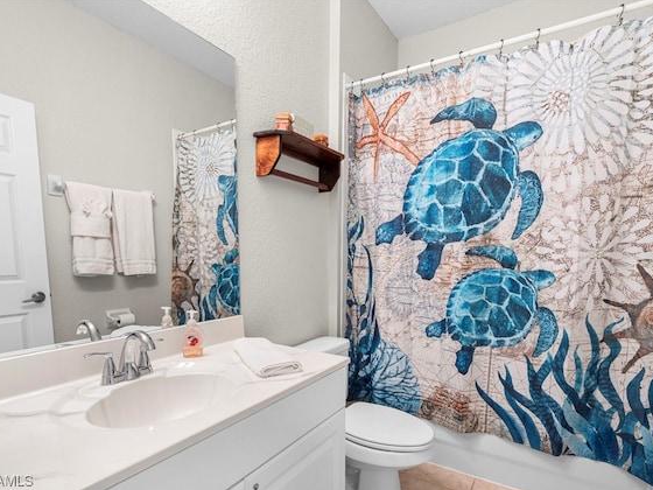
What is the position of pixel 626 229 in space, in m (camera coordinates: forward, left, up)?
(1.30, -1.21, 0.06)

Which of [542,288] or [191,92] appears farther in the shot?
[542,288]

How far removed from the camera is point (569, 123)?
53.4 inches

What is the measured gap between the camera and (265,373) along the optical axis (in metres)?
0.92

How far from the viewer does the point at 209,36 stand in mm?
1175

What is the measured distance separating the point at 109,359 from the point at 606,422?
188 cm

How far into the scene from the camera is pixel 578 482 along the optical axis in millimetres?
1424

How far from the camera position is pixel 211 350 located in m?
1.17

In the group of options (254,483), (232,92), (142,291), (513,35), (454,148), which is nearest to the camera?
(254,483)

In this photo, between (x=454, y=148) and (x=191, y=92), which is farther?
(x=454, y=148)

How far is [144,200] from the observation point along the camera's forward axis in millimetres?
1031

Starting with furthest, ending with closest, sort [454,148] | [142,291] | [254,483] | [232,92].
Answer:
[454,148] > [232,92] > [142,291] > [254,483]

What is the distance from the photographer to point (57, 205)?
2.72 ft

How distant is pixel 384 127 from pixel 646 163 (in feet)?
3.63

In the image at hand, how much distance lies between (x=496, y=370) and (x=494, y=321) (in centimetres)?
23

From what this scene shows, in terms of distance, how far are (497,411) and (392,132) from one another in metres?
1.48

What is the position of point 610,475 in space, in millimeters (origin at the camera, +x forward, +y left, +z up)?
(1368, -1212, -983)

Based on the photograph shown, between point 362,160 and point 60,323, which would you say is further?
point 362,160

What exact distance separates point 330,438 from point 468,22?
2.63 meters

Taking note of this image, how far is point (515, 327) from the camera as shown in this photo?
4.80ft

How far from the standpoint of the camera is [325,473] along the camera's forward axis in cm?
101

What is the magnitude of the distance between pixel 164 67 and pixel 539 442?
2153 mm

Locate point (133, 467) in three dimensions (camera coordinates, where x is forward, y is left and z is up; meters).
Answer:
(0.53, 0.32, -0.37)
